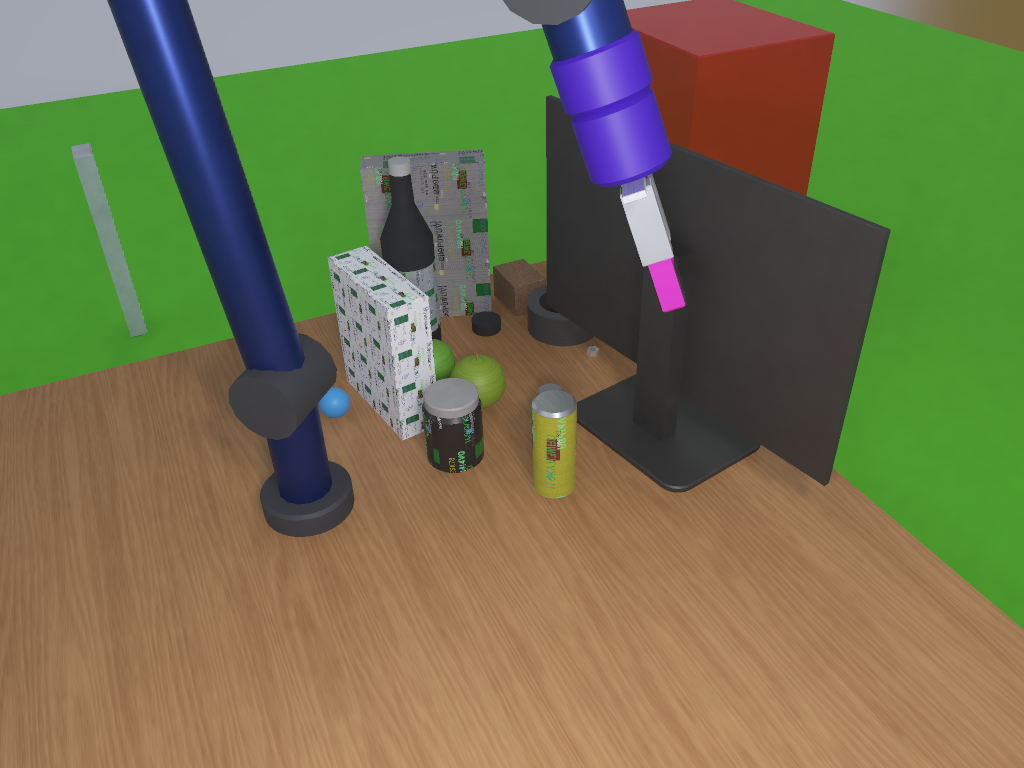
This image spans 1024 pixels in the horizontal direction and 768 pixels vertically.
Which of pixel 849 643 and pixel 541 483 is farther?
pixel 541 483

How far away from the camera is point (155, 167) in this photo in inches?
159.77

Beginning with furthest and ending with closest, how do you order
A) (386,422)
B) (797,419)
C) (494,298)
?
(494,298) > (386,422) > (797,419)

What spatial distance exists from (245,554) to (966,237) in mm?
3108

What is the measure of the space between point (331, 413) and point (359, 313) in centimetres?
15.1

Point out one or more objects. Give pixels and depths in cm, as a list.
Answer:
- ball [334,403]: 122.0 cm

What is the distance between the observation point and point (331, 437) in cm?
121.3

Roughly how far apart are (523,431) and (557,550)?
0.735 ft

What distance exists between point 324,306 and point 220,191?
2.198 meters

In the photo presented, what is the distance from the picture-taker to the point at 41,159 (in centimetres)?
417.3

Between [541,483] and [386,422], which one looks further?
[386,422]

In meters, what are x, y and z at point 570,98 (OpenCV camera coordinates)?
(0.045, -0.218, 0.683)

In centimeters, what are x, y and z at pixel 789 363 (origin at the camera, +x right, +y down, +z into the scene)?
(30.2, -2.2, 97.1)

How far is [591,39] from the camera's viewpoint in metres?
0.655

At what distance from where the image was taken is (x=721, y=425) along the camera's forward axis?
1.198 metres

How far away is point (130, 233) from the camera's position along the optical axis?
350.5 centimetres

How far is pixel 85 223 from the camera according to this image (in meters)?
3.590

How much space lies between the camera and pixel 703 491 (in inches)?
43.64
